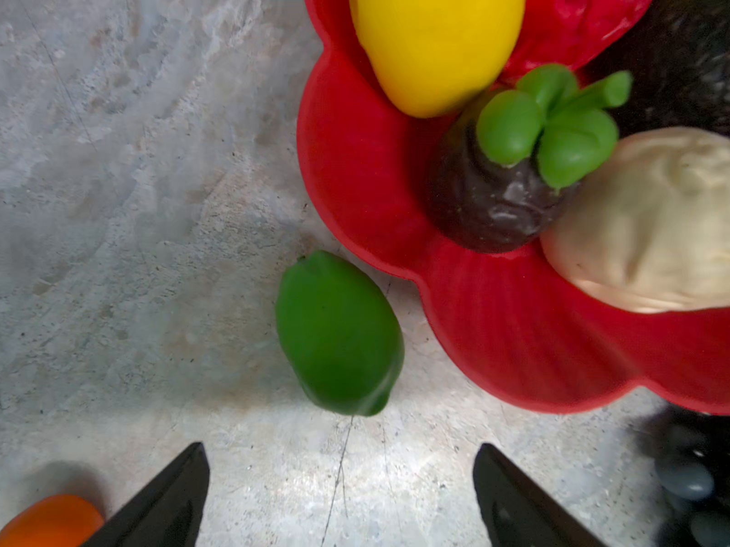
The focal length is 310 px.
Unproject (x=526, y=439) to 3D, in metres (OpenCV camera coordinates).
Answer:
(0.082, 0.080, 0.164)

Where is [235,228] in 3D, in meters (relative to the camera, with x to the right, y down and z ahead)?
(-0.068, -0.022, 0.154)

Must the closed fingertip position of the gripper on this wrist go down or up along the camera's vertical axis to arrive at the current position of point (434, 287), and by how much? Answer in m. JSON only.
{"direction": "up", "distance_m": 0.048}

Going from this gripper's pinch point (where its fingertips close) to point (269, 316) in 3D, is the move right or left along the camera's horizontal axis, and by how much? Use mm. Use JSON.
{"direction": "left", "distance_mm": 41}

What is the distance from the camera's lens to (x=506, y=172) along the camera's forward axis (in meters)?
0.112

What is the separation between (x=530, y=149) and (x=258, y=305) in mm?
130

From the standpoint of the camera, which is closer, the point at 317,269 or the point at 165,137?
the point at 317,269

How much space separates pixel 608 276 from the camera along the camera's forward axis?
0.420ft

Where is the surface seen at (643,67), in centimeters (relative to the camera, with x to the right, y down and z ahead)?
(12.1, -8.4, 14.8)

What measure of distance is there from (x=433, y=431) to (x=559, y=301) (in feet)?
0.275

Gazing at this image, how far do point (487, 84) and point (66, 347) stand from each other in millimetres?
223

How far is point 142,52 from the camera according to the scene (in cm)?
15.5

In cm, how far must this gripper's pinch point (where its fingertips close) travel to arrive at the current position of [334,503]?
8.0

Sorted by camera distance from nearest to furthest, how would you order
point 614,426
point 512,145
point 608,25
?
1. point 512,145
2. point 608,25
3. point 614,426

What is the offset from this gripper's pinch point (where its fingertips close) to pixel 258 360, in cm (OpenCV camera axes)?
(-4.6, -1.2, 5.8)

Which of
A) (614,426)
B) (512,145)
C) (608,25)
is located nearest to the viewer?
(512,145)

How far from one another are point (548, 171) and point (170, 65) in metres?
0.184

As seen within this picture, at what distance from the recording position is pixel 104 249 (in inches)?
5.73

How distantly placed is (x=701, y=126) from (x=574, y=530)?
6.39 inches

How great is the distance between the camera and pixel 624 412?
172 mm

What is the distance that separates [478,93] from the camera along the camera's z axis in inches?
5.05

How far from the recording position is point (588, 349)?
5.11 inches

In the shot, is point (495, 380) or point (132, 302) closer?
point (495, 380)

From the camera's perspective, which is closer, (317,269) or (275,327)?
(317,269)

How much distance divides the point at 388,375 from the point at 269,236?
89 mm

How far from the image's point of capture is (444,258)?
13.7 cm

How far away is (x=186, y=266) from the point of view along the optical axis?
0.150 m
